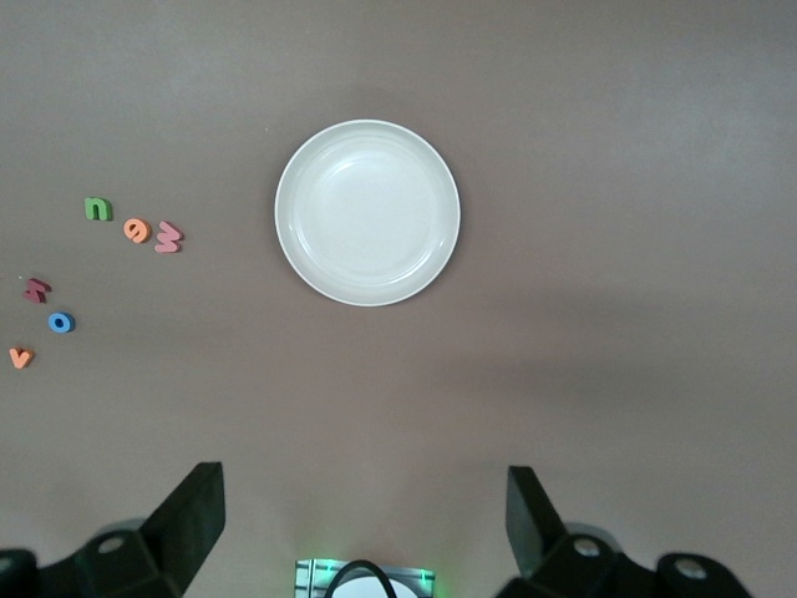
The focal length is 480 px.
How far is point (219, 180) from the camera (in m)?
0.53
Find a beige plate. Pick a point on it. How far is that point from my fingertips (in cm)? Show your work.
Where the fingertips would meet: pixel (369, 476), depth ≈ 16.4 cm
Beige plate: pixel (369, 211), depth ≈ 53.4 cm
Ahead = object depth − fingertip depth = 53.4 − 16.4 = 37.0 cm
Right of the fingertips ≈ -2.5 cm
Down from the fingertips ≈ -15.9 cm
Total distance = √(ahead² + right² + down²) = √(37.0² + (-2.5)² + (-15.9)²) = 40.3 cm
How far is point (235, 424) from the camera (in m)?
0.61
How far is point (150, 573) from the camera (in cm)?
9.9
